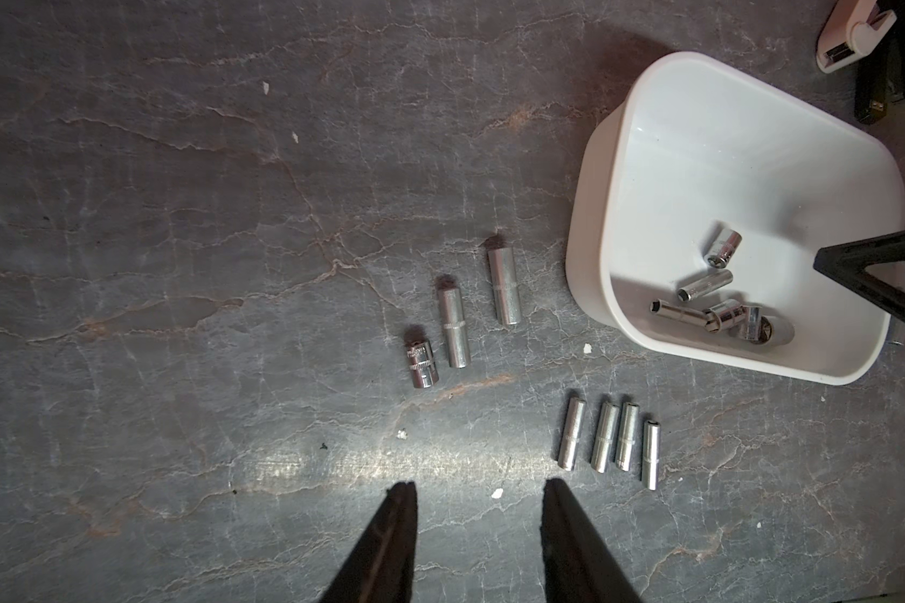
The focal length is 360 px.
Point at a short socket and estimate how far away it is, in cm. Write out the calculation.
Position in the image: (419, 352)
Opposite edges: (416, 341), (427, 387)
Apparent size = sqrt((427 - 416)^2 + (387 - 341)^2) = 47 px
Actual size ≈ 2.8 cm
Distance = focal length * actual size / apparent size = 360 * 2.8 / 47 = 21.4 cm
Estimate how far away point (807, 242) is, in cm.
30.3
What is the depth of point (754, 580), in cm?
32.4
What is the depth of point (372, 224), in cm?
22.6
